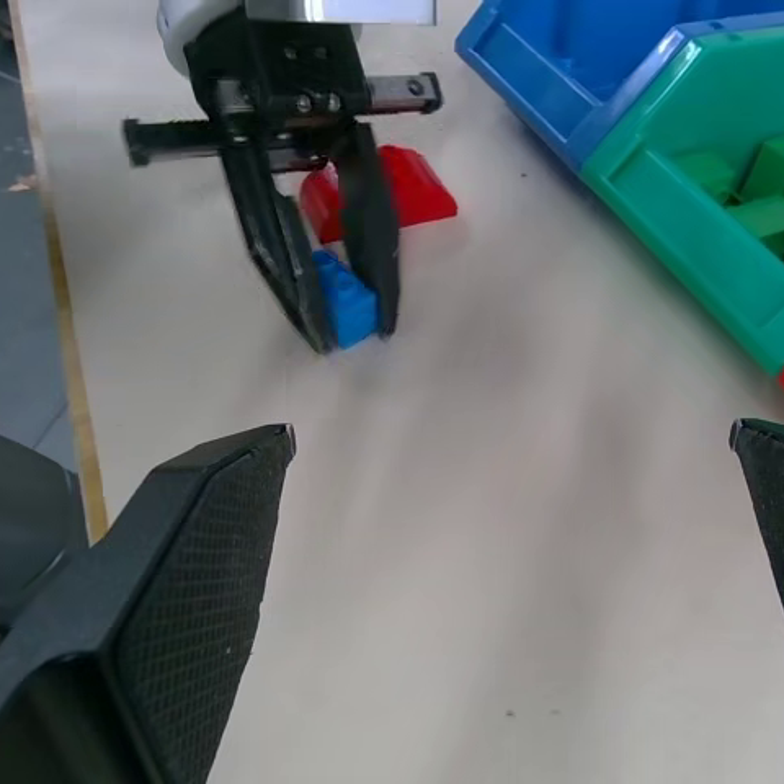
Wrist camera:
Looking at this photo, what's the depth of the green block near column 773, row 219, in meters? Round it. Approximately 0.25 metres.
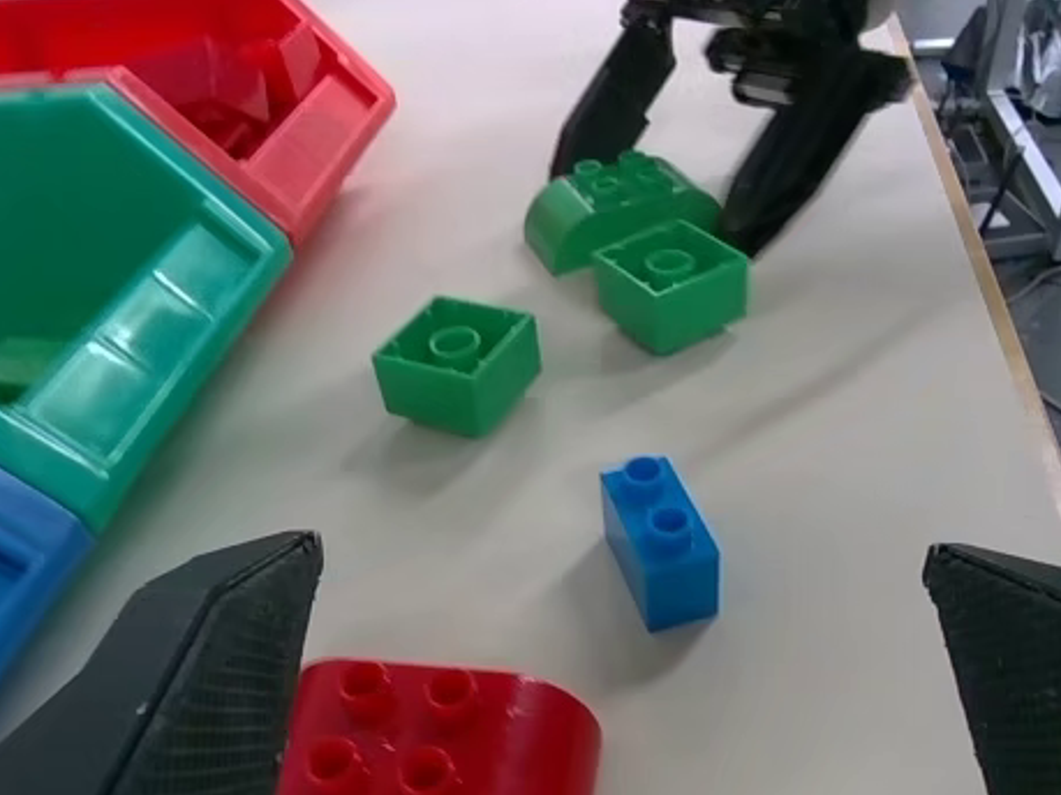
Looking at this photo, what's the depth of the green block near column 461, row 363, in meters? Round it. Approximately 0.23 metres.
